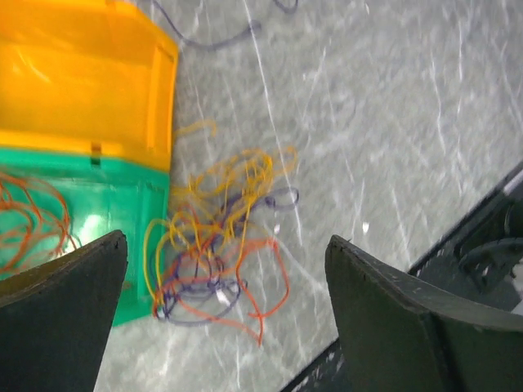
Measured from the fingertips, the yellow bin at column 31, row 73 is 277 millimetres away.
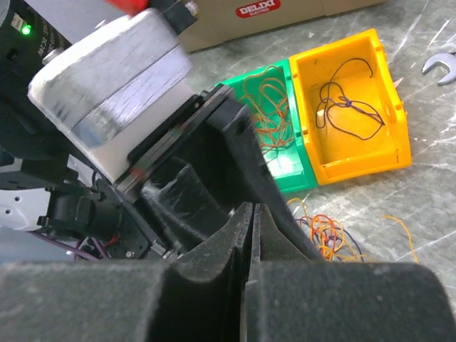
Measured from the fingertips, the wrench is 417 millimetres away.
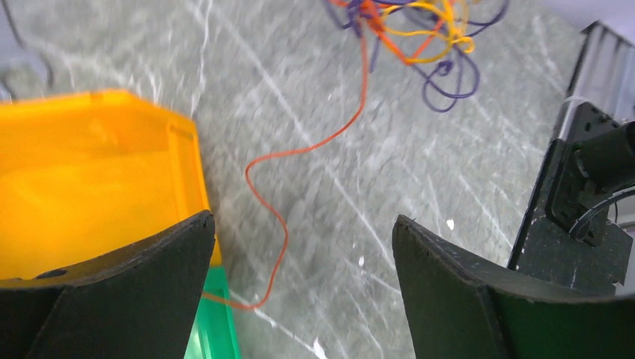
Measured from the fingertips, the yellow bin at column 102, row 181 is 200 millimetres away.
